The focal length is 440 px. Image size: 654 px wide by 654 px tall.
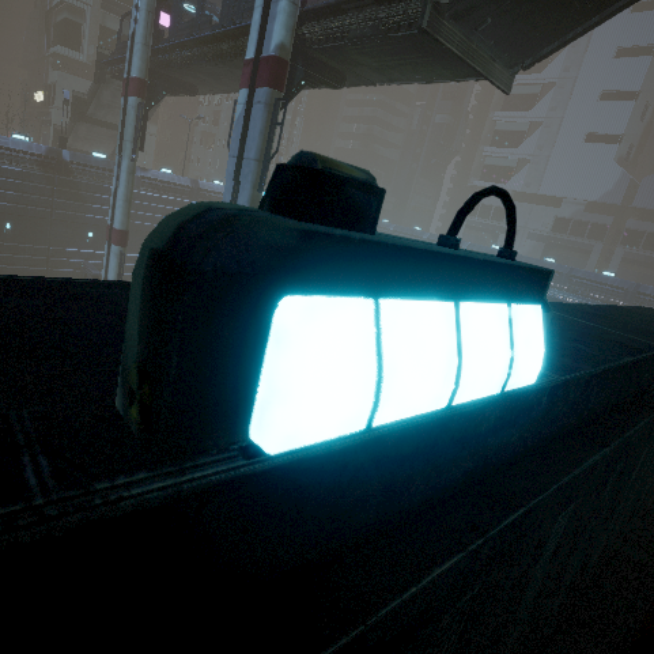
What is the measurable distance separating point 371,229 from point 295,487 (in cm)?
52

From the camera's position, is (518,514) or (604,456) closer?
(518,514)

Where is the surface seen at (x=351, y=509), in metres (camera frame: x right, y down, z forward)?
(0.05, 0.42, 1.03)

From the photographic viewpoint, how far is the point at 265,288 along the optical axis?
0.64m

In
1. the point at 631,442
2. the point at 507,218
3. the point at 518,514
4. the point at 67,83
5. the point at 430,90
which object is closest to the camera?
the point at 507,218

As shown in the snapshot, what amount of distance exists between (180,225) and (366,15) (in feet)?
54.3

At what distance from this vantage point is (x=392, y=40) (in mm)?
14104

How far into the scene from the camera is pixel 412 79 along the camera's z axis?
1751cm

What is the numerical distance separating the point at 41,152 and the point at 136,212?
8645 millimetres

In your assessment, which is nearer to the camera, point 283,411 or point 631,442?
point 283,411

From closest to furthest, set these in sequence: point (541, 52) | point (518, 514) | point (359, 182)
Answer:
point (359, 182)
point (518, 514)
point (541, 52)

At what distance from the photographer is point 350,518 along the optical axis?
3.43ft

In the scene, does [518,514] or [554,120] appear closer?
[518,514]

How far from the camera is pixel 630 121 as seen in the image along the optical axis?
64.6m

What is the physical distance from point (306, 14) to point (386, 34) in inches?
147

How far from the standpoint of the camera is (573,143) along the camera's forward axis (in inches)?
2717

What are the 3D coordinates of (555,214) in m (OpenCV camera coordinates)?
(36.61, -18.18, 71.06)

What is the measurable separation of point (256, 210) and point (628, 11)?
292 feet

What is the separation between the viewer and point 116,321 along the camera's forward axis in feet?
4.07

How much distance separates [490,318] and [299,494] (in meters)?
0.65

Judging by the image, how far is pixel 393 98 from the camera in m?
76.4

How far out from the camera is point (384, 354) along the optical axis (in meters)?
0.84

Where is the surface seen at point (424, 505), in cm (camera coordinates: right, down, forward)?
(29, 52, 132)
